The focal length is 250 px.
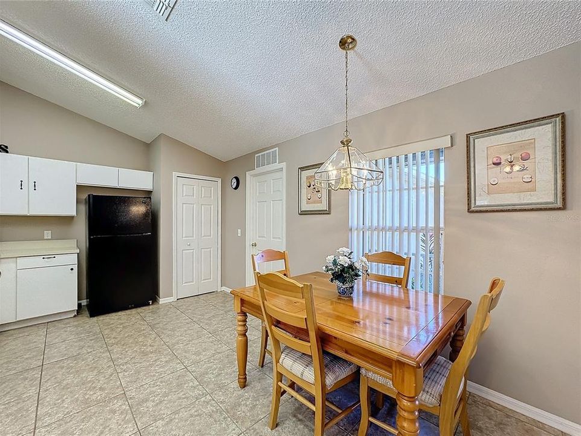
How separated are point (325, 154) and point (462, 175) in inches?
56.9

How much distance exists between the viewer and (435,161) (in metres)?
2.17

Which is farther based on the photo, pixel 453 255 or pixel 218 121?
pixel 218 121

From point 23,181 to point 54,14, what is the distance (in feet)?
6.81

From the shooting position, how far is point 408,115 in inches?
91.1

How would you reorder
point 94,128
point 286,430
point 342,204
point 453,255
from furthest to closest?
point 94,128
point 342,204
point 453,255
point 286,430

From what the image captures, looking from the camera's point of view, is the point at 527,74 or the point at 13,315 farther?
the point at 13,315

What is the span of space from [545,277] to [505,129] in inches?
42.1

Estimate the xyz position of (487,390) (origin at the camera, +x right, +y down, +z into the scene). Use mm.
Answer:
(1492, 1303, 1872)

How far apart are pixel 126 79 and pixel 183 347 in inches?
118

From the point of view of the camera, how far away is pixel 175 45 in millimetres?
2184

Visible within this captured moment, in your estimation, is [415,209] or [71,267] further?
[71,267]

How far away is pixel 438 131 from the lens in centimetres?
214

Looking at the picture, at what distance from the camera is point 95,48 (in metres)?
2.37

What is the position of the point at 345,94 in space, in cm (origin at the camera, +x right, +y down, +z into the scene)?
(53, -118, 235)

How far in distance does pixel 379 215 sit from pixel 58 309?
4146 mm

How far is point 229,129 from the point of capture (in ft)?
11.4

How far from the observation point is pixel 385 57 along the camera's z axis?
1897 millimetres

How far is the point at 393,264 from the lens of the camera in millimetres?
2161

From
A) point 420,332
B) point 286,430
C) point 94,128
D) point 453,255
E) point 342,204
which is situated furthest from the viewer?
point 94,128

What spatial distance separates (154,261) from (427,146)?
402 centimetres

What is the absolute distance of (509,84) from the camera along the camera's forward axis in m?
1.80

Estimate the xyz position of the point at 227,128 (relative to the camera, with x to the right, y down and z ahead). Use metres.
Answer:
(-0.88, -1.25, 3.45)
